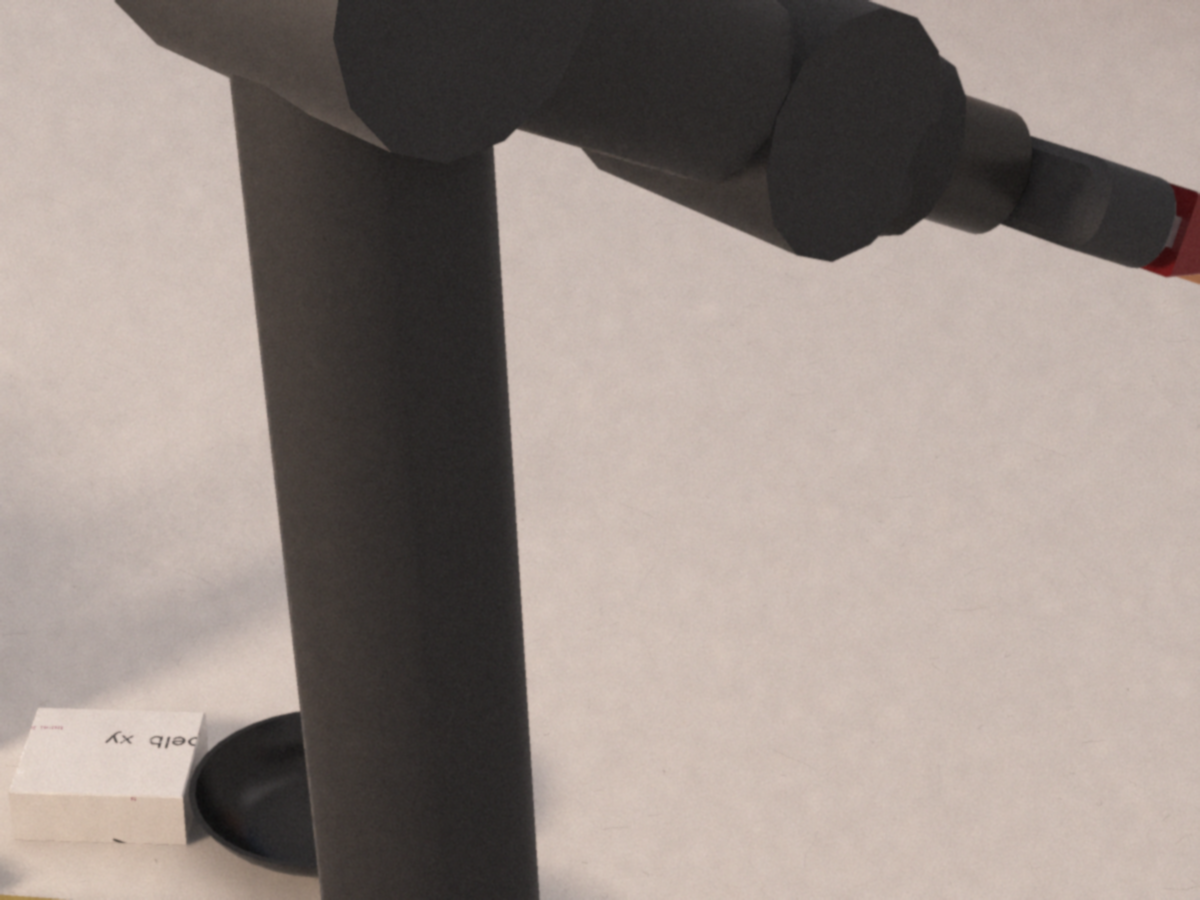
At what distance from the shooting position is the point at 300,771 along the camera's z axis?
1.439 metres

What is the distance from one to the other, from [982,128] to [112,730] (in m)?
0.553

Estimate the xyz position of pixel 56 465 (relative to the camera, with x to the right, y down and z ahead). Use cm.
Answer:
(-30.9, 0.9, 170.6)

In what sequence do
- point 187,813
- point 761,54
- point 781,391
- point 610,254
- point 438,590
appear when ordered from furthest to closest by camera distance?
point 610,254, point 781,391, point 187,813, point 761,54, point 438,590

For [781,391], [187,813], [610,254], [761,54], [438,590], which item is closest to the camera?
[438,590]

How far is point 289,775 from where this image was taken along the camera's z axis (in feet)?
4.713

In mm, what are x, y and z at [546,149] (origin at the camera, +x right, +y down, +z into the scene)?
(-37, -210, 2098)

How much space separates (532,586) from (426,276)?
30.67 inches

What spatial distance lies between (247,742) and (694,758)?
217mm

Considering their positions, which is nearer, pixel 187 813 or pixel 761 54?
pixel 761 54

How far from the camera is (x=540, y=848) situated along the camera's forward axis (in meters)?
1.400

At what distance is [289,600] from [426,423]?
0.094m

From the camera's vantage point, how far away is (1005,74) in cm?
222.5

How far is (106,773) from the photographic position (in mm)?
1400

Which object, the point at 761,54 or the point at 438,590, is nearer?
the point at 438,590

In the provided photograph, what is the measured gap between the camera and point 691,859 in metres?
1.394

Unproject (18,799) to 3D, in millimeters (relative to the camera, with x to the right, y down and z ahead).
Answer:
(-269, 162, 1389)

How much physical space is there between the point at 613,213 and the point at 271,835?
0.714m

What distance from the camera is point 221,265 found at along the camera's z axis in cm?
193.3

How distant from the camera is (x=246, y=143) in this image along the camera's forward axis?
822mm

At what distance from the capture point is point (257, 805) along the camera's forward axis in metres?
1.418

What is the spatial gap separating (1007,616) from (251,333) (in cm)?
53.3

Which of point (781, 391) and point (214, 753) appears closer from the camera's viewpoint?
point (214, 753)
